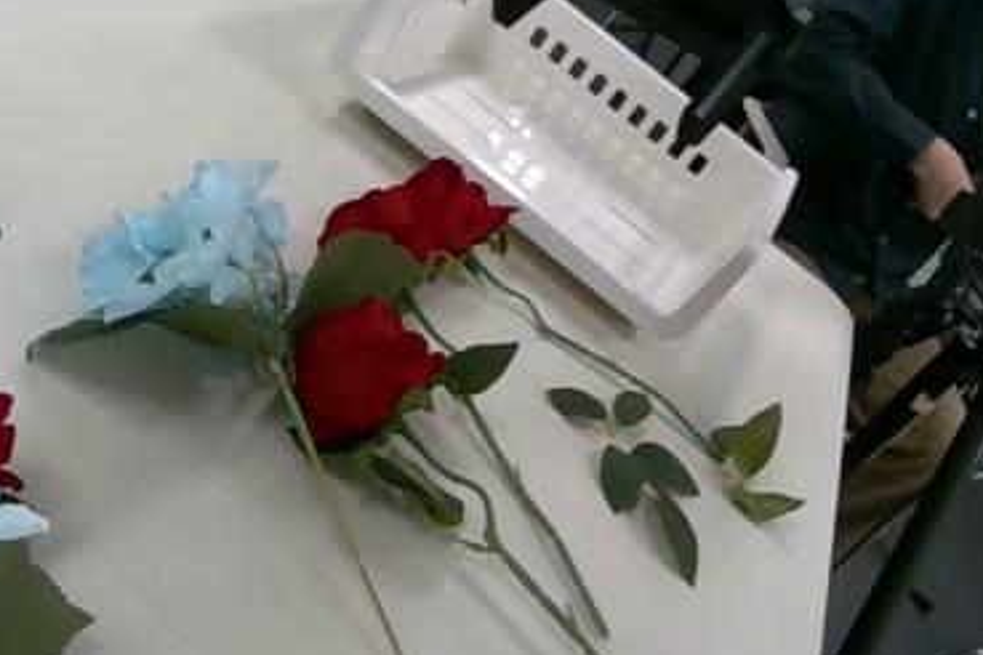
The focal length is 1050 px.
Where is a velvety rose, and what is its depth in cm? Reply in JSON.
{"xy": [347, 374], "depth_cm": 53.9}
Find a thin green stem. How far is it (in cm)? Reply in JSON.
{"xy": [507, 469], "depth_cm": 63.7}
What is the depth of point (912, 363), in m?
1.332
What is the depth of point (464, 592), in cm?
54.5
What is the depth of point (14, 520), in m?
0.356
